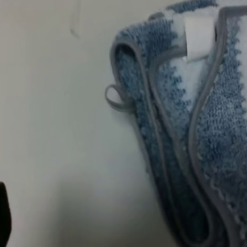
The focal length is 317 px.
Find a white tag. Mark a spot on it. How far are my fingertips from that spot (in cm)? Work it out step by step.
Where the fingertips would meet: at (138, 200), depth ≈ 12.4 cm
White tag: at (198, 37), depth ≈ 23.2 cm
Forward = object depth − fingertip depth = 23.2 − 12.4 = 10.8 cm
Right of the fingertips ≈ 4.6 cm
Down from the fingertips ≈ -9.2 cm
Distance = √(forward² + right² + down²) = √(10.8² + 4.6² + (-9.2)²) = 14.9 cm
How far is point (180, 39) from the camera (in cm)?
23.6
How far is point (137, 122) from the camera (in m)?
0.235
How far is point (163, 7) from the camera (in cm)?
27.4
